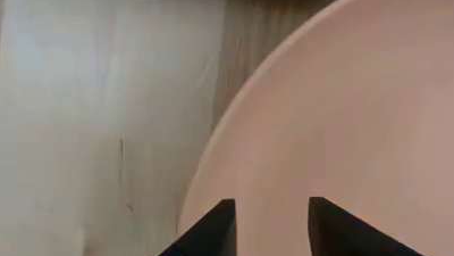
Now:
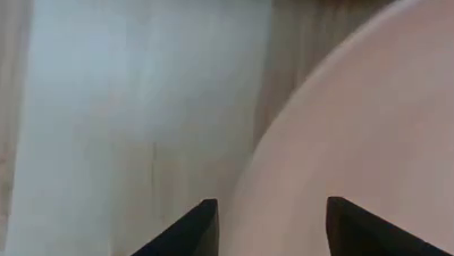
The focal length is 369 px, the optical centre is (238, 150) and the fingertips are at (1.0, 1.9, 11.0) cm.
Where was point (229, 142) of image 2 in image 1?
[189, 133]
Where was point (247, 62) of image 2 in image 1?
[203, 60]
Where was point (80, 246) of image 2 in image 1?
[50, 239]
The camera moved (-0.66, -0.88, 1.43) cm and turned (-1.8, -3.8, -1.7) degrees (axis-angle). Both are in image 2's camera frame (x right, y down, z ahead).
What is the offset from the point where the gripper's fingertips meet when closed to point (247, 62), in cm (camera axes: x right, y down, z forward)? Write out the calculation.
Match in image 1: (203, 60)
Lens distortion: small
With the camera's turn undone = (203, 60) rotated by (1.8, 3.8, 1.7) degrees = (230, 47)
Parallax in x = 230 - 247 = -17 px
Pixels from centre = 230 - 238 = -8 px
Depth = (focal length * move right - pixels from centre * move ahead) / parallax = (369 * (-0.66) - (-8) * 1.43) / (-17) = (-243.54 - (-11.44)) / (-17) = -232.1 / (-17) = 13.7 cm
Right of the camera = (x - centre x) * depth / focal length = (247 - 238) * 13.7 / 369 = 0.3 cm
Down from the camera = (y - centre y) * depth / focal length = (62 - 150) * 13.7 / 369 = -3.3 cm
Offset = (right, down, depth) - fingertips = (0.3, -3.3, 13.7) - (1.0, 1.9, 11.0) = (-0.7, -5.2, 2.7) cm
Between the fingers? no
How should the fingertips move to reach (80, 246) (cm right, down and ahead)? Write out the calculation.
Match in image 1: (50, 239)
Lens distortion: small
With the camera's turn undone = (50, 239) rotated by (1.8, 3.8, 1.7) degrees = (79, 219)
Parallax in y = 219 - 246 = -27 px
Pixels from centre = 219 - 150 = 69 px
Depth = (focal length * move down - pixels from centre * move ahead) / parallax = (369 * (-0.88) - 69 * 1.43) / (-27) = (-324.72 - 98.67) / (-27) = -423.39 / (-27) = 15.7 cm
Right of the camera = (x - centre x) * depth / focal length = (80 - 238) * 15.7 / 369 = -6.7 cm
Down from the camera = (y - centre y) * depth / focal length = (246 - 150) * 15.7 / 369 = 4.1 cm
Offset = (right, down, depth) - fingertips = (-6.7, 4.1, 15.7) - (1.0, 1.9, 11.0) = (-7.7, 2.2, 4.7) cm
Between the fingers? no
